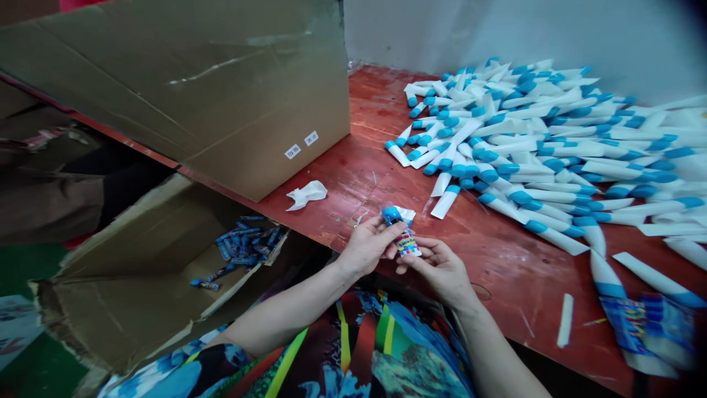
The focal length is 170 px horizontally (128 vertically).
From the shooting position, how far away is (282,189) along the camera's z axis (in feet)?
1.465

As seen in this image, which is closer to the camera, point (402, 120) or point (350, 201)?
point (350, 201)

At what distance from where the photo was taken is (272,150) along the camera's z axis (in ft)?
1.157

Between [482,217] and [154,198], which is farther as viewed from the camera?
[154,198]

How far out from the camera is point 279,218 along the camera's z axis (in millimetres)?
419

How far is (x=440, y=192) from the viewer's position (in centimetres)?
40.6

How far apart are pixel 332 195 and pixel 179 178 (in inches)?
19.11

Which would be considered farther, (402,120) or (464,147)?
(402,120)

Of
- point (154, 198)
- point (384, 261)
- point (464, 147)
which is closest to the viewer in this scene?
point (384, 261)

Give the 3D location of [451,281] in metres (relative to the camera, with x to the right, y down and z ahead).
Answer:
(0.148, 0.153, 0.242)

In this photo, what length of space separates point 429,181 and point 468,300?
0.323 meters

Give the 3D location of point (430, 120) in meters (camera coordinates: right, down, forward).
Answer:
(0.249, -0.303, 0.504)

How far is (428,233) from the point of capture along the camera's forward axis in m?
0.375

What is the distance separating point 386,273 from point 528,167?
17.59 inches

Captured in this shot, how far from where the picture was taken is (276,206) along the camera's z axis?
433mm

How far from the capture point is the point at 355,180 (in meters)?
0.455

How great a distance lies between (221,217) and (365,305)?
2.330 ft

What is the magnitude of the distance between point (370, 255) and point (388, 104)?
0.650m

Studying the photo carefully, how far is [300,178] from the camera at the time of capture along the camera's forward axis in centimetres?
46.4

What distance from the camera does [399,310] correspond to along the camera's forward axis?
1.088 ft

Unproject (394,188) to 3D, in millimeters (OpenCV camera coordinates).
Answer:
(123, -34, 437)

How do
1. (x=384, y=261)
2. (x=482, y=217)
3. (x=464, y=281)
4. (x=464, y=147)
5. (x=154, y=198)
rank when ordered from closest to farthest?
(x=464, y=281) → (x=384, y=261) → (x=482, y=217) → (x=464, y=147) → (x=154, y=198)

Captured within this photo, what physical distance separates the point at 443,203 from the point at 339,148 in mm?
342
